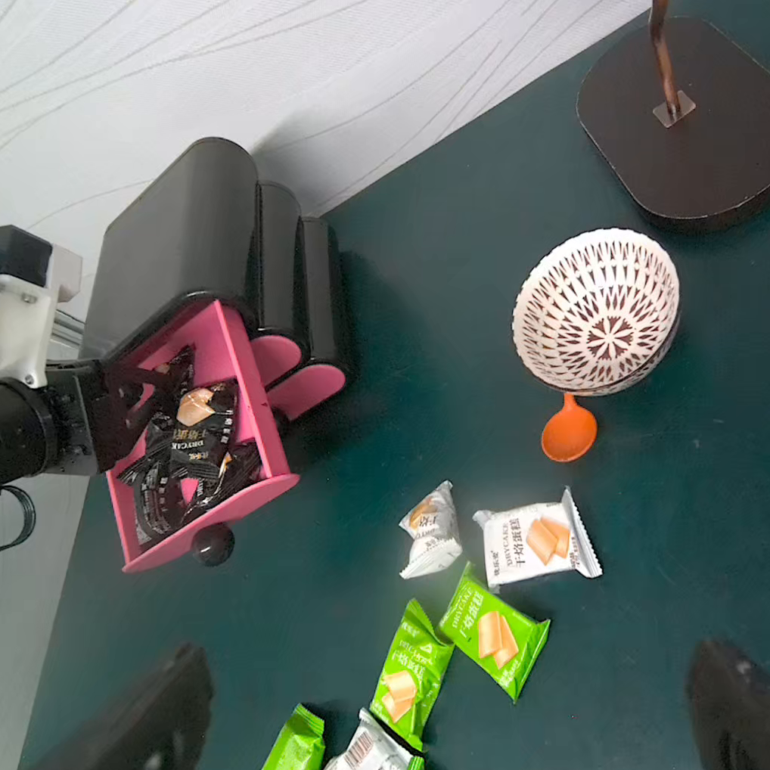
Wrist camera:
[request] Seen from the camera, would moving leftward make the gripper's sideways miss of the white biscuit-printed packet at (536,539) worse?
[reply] yes
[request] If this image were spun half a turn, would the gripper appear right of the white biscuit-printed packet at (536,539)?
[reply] yes
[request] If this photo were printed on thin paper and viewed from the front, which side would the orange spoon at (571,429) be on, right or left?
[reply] right
